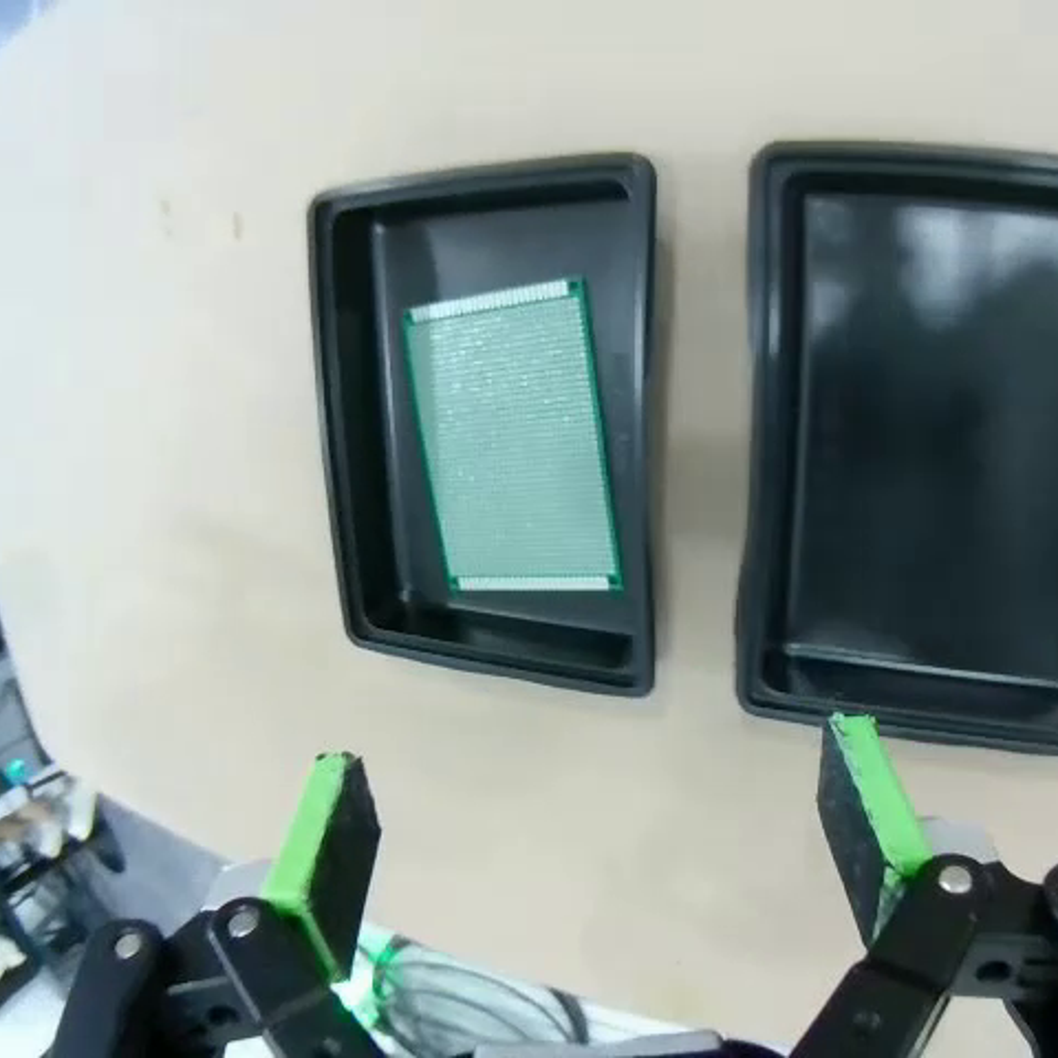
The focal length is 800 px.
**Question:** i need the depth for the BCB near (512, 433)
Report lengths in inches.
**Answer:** around 12.1 in

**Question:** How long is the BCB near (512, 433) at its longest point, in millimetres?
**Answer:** around 121 mm

